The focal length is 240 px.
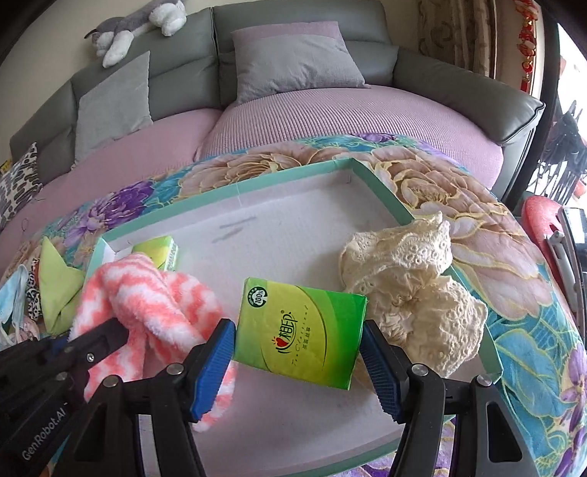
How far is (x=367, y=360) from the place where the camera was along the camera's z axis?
92mm

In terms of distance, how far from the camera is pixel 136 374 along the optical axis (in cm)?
9.9

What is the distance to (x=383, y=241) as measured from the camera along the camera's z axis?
0.539 feet

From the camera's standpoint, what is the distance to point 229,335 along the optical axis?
104 millimetres

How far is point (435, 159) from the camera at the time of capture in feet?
0.920

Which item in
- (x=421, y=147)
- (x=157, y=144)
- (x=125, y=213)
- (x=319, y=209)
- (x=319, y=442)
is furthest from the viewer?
(x=157, y=144)

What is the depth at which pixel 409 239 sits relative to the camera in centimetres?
11.5

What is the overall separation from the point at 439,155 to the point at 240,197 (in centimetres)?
29.4

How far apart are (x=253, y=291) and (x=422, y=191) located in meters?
0.207

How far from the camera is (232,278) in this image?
178 mm

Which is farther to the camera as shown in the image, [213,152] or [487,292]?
[213,152]

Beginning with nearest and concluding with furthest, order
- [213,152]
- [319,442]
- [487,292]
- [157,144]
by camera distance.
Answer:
1. [319,442]
2. [487,292]
3. [213,152]
4. [157,144]

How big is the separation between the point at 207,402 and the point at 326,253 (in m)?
0.140

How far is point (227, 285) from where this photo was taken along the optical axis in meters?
0.174

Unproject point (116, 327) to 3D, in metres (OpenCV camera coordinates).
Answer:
(-0.100, 0.047, 0.098)

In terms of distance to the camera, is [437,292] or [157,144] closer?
[437,292]

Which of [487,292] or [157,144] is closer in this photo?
[487,292]

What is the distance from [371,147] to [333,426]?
1.090ft

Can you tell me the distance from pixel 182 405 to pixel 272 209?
19.1 centimetres

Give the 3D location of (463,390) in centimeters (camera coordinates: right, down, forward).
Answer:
(6.4, 5.4, 5.6)

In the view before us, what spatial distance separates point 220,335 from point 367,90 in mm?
736

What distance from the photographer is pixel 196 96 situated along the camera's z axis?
74.2 cm

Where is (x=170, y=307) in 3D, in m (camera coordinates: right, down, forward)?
(-0.063, 0.034, 0.104)
